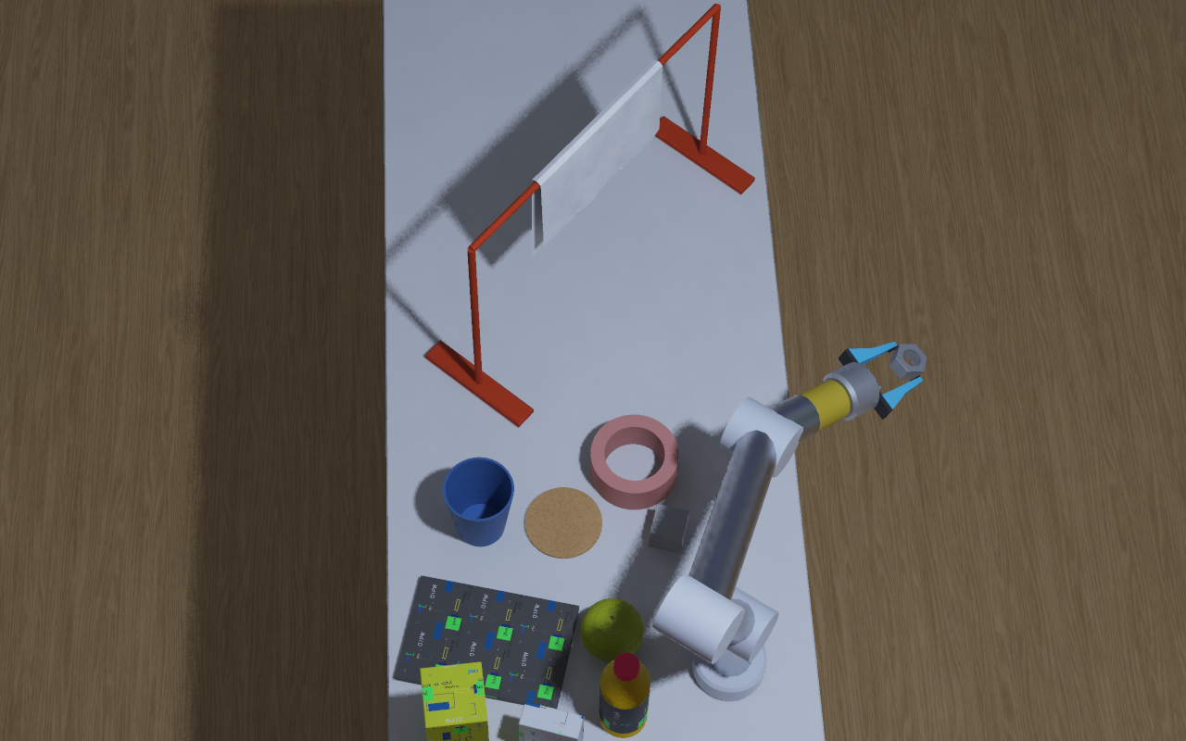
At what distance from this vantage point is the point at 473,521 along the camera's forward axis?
273.8 centimetres

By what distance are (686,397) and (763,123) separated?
1.474 m

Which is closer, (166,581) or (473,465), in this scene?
(473,465)

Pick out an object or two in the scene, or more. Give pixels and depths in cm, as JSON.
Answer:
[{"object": "block", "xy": [668, 528], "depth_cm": 280.5}, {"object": "box", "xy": [549, 724], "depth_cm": 263.6}]

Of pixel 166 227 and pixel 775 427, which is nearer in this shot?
pixel 775 427

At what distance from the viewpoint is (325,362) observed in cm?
404.3

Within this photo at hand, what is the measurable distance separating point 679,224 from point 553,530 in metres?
0.489

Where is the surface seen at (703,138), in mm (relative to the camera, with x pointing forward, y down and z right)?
(3077, -315, 150)

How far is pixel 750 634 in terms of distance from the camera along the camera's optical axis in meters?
2.596

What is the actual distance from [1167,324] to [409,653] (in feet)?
6.239

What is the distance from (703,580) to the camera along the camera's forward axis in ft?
7.905

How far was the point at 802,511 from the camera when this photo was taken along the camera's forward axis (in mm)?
3914

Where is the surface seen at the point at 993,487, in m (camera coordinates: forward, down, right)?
(3.942, 0.204, 0.697)

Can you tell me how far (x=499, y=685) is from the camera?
2.734 meters

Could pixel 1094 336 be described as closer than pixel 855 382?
No

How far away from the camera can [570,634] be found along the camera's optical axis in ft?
9.080

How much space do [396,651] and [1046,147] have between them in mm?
2033

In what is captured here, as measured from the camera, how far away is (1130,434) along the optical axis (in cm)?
399.7
